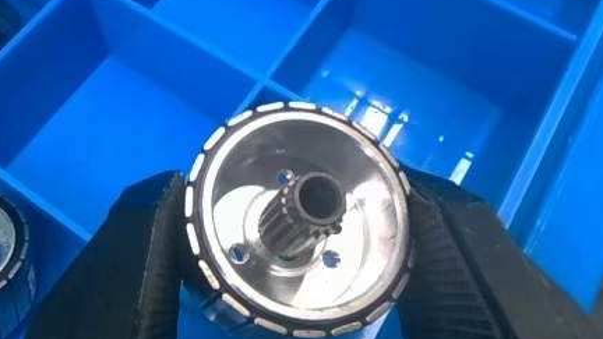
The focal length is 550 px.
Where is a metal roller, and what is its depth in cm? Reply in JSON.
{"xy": [296, 211], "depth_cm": 8.3}
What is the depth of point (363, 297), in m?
0.085
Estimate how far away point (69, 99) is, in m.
0.161
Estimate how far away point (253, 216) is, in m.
0.093
